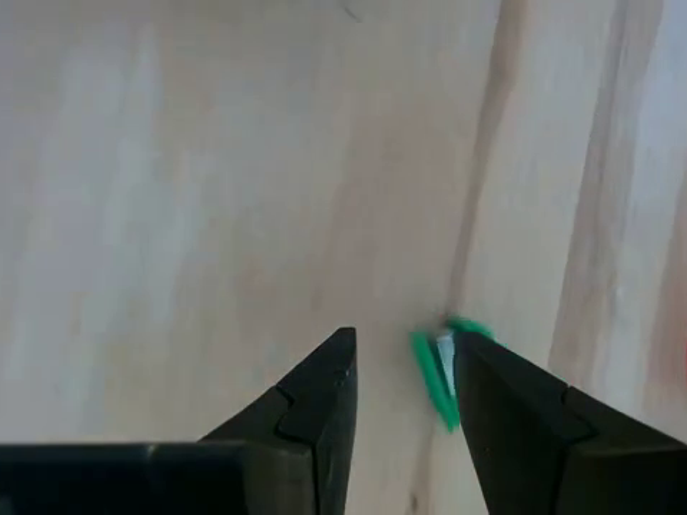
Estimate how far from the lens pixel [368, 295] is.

16.5 centimetres

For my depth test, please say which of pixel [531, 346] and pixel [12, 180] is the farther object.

Pixel [531, 346]

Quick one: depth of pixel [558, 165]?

17.8 centimetres

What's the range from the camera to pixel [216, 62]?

15.6 centimetres

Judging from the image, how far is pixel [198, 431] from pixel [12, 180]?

9.8 centimetres

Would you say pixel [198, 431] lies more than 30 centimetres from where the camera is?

No

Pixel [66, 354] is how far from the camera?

14.8 centimetres

